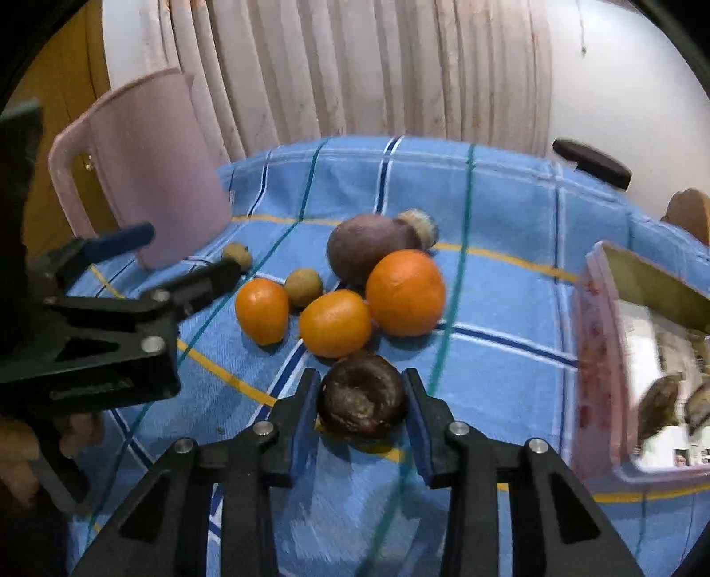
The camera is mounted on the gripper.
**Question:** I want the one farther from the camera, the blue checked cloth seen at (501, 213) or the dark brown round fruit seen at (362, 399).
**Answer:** blue checked cloth

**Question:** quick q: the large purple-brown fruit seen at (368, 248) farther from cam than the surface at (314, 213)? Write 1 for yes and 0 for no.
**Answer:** 0

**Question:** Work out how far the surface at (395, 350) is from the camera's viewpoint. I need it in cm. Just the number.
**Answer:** 15

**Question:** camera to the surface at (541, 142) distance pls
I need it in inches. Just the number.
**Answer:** 59

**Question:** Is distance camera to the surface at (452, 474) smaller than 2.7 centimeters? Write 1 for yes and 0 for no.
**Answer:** 0

